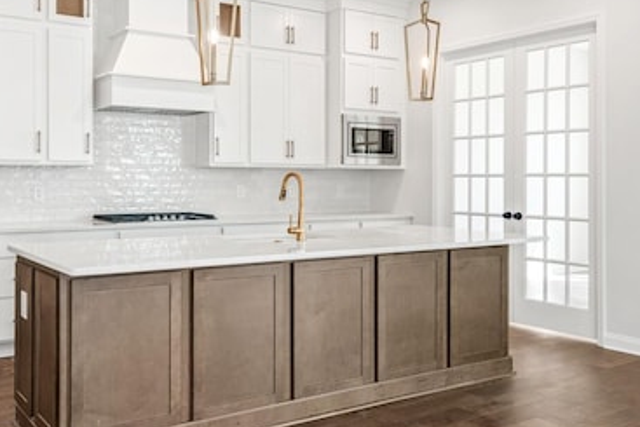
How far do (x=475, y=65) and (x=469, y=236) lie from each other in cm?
232

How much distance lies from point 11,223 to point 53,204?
453 millimetres

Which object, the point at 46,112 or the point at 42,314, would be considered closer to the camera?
the point at 42,314

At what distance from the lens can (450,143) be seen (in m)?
6.21

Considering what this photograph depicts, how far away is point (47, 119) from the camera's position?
4.67m

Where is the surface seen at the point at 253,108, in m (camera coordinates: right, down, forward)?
(-0.57, -0.89, 5.77)

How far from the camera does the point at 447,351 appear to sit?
400cm

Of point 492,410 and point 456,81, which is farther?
point 456,81

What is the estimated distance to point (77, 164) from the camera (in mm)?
4829

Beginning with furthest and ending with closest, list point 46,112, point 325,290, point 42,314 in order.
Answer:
point 46,112, point 325,290, point 42,314

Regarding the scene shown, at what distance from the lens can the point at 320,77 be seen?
6.20m

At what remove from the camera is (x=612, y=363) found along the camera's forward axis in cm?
466

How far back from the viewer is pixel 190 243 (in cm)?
342

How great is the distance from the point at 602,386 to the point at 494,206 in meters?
1.97

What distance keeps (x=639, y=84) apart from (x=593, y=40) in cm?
48

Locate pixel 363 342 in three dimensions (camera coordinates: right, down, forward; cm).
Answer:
(21, 66, 361)

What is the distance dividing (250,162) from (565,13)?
266 cm

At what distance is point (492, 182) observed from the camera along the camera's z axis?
19.1 feet

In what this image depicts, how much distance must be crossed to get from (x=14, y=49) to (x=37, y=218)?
1.25 m

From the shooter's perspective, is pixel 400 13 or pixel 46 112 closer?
pixel 46 112

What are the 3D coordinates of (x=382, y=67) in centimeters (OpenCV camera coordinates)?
(57, -136, 641)

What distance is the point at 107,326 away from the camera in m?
2.73

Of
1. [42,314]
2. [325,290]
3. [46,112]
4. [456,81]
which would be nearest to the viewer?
[42,314]
